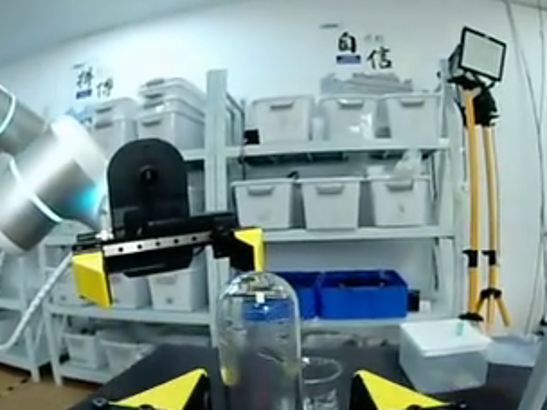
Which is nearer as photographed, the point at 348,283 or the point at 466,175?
the point at 466,175

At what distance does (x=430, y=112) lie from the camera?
5.610 ft

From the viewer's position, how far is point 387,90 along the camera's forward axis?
2262 millimetres

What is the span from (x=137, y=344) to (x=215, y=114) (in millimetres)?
1301

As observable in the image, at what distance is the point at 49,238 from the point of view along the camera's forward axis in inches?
80.06

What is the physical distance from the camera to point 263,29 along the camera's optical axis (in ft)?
8.045

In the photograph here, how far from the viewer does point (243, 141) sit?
2.127 meters

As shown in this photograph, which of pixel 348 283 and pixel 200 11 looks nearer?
pixel 348 283

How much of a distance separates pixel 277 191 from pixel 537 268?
1.793 m

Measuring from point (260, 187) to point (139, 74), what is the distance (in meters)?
1.520

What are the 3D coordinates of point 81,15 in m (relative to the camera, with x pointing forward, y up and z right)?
(2.424, 1.509, -1.485)

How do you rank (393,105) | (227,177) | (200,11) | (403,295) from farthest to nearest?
(200,11) > (227,177) > (393,105) > (403,295)

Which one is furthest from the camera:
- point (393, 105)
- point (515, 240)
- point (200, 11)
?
point (200, 11)

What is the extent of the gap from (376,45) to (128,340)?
2.422m

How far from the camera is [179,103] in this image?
1.958 meters

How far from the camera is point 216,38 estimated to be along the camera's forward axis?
8.208 feet

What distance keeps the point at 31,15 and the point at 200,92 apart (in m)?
1.680

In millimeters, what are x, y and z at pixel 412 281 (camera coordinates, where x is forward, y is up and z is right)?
(2196, -461, 860)

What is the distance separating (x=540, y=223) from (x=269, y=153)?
1826 mm

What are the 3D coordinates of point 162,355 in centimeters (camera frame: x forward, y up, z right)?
(62.4, -26.6, -20.1)

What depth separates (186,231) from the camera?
0.980 ft

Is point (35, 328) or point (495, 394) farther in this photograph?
point (35, 328)

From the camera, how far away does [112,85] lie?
260.7cm
